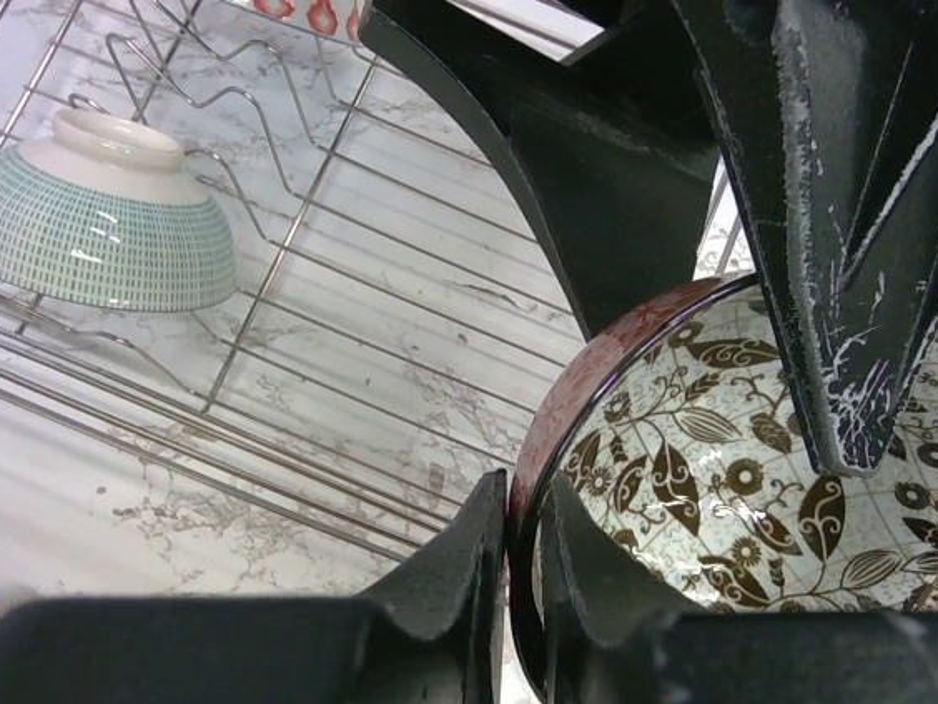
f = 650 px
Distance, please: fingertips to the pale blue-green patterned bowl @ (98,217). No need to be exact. Around 22 cm
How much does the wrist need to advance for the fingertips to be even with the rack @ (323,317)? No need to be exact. Around 20 cm
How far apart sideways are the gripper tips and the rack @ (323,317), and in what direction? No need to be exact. 12 cm left
